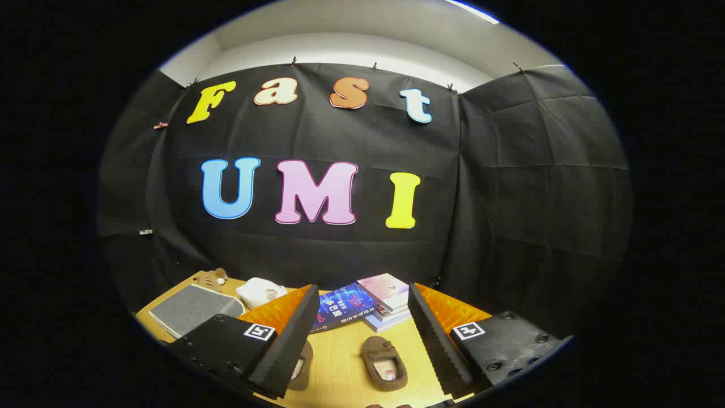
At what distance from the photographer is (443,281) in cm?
100.4

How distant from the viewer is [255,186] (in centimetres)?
71.9

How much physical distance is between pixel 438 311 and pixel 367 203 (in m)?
0.78

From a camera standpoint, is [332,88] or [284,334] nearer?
[284,334]

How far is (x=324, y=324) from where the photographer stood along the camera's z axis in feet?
1.46

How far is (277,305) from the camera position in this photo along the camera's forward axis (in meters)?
0.10

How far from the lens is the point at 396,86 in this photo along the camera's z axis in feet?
2.77

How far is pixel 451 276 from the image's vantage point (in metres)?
0.95

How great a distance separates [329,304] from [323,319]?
3.26 inches

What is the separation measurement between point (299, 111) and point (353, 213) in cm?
63.7

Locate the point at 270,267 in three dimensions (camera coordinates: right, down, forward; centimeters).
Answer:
(-46.1, 30.8, 76.6)

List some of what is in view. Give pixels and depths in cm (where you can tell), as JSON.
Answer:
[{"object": "crumpled white cloth", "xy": [260, 291], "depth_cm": 50.2}, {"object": "blue book", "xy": [342, 306], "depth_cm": 53.0}, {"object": "tabletop", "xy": [340, 362]}, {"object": "small brown toy", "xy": [210, 278]}, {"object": "grey box", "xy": [192, 308]}]

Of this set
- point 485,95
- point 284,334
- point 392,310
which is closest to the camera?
point 284,334

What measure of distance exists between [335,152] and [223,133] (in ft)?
2.01

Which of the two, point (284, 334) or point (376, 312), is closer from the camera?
point (284, 334)

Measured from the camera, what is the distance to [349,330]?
1.594ft

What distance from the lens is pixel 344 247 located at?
850mm

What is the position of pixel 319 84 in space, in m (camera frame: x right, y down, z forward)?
(-0.251, -0.773, 0.737)
